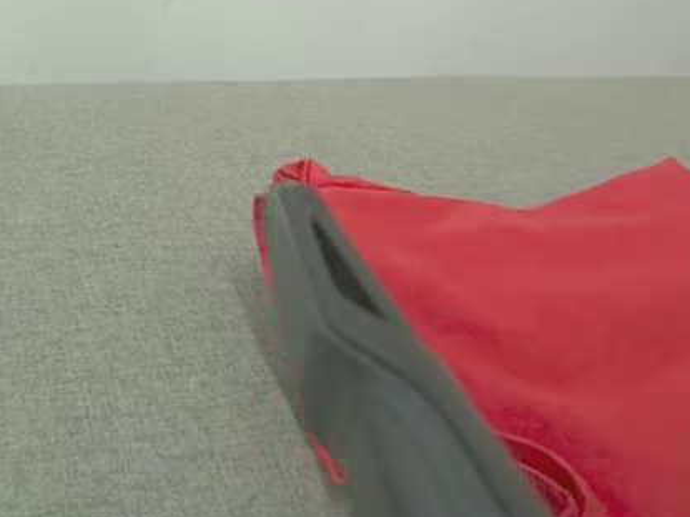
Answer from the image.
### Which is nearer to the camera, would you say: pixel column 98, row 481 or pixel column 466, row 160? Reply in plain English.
It looks like pixel column 98, row 481 is nearer.

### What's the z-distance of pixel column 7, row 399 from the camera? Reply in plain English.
I'd say 242 millimeters.

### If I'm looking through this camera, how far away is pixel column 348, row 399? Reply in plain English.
It's about 86 millimeters away.

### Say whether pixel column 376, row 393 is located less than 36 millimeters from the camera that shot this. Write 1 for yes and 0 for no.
0

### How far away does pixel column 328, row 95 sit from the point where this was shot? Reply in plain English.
That's 508 millimeters.

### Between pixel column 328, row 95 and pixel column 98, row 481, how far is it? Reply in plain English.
Around 325 millimeters.

